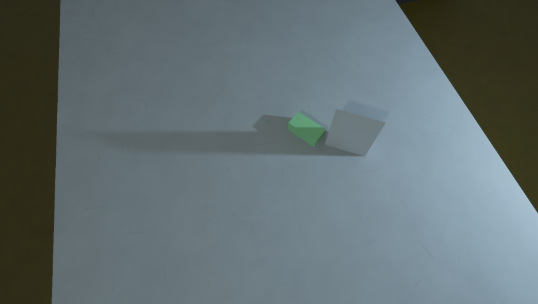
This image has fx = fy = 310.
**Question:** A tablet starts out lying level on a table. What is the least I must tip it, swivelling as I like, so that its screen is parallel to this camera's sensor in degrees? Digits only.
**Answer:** 26

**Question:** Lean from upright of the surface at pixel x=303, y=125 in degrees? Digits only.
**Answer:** 90

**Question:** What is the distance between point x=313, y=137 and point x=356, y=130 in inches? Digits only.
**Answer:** 3

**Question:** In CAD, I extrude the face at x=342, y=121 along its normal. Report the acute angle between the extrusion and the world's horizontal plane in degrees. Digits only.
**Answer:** 0

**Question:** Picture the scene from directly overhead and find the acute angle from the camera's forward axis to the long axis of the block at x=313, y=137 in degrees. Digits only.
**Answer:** 50

